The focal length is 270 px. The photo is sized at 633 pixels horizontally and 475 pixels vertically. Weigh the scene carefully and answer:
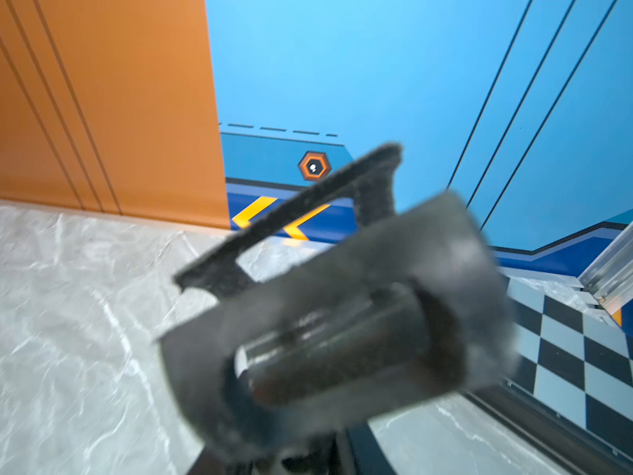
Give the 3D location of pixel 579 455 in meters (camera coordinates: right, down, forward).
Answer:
(0.213, 0.166, 0.243)

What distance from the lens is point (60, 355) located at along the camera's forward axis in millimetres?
253

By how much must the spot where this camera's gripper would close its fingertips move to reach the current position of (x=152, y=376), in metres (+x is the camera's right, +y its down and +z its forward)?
(-0.156, 0.080, 0.157)

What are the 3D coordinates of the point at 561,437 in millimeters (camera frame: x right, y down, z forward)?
(202, 156, 246)

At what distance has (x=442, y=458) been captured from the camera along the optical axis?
0.24 metres

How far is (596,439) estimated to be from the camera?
0.24 m

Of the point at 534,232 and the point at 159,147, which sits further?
the point at 534,232

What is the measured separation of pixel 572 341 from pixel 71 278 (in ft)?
1.92

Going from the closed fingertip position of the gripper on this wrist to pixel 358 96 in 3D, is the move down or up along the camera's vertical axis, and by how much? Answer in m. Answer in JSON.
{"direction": "up", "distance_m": 0.205}

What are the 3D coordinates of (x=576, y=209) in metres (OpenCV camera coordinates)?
(0.356, -0.036, 0.404)

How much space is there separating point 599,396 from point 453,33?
1.130ft

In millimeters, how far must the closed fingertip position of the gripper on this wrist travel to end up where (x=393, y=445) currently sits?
206

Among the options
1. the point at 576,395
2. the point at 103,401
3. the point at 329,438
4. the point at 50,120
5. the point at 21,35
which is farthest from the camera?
the point at 50,120

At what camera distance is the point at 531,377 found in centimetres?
26.7

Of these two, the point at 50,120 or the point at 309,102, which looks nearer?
the point at 309,102

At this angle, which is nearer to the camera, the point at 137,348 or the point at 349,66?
the point at 137,348

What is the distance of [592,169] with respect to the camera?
0.37m

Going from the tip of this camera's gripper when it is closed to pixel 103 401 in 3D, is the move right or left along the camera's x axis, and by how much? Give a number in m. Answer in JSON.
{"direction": "left", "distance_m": 0.189}

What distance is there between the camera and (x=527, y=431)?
26.3 cm

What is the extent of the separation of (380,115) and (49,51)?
0.42 meters

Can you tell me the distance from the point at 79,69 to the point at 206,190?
8.16 inches

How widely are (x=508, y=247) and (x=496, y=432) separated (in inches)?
10.70

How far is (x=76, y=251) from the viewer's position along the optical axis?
0.35 meters

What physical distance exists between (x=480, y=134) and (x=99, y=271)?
517mm

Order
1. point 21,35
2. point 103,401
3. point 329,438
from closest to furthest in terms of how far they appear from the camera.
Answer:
point 329,438 < point 103,401 < point 21,35

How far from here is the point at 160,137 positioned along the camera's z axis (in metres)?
0.36

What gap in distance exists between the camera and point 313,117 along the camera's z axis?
1.100ft
